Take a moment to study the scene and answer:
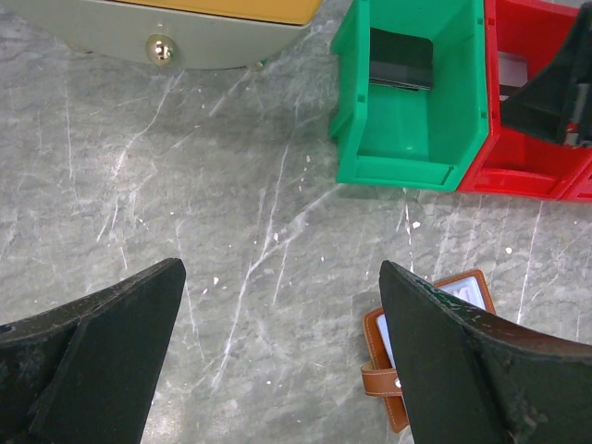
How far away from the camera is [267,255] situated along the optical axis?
0.336 m

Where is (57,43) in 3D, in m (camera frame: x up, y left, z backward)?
(0.163, 0.213, -0.321)

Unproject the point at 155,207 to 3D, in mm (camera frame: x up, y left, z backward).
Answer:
(15, 124, -321)

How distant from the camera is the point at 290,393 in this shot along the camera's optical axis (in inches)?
12.79

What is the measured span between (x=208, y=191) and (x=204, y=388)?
0.569ft

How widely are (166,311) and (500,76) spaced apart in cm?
42.6

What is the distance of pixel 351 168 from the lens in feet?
1.049

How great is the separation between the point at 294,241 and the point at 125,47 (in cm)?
21.5

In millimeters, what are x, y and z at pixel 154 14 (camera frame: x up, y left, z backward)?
(145, 97, -248)

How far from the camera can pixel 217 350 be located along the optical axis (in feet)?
1.040

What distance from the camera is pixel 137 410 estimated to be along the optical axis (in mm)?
113

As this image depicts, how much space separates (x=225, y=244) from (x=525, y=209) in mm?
329

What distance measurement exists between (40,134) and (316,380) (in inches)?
12.87

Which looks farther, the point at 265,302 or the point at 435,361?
the point at 265,302

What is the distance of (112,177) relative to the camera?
0.317m

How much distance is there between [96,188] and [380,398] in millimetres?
322

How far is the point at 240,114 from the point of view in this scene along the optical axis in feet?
1.139

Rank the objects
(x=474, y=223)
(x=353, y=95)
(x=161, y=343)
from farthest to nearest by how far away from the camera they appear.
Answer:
(x=474, y=223), (x=353, y=95), (x=161, y=343)

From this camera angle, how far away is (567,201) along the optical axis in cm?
41.2

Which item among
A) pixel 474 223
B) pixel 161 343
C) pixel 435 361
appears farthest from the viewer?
pixel 474 223

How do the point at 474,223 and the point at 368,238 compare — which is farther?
the point at 474,223

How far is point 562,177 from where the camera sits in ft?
1.162
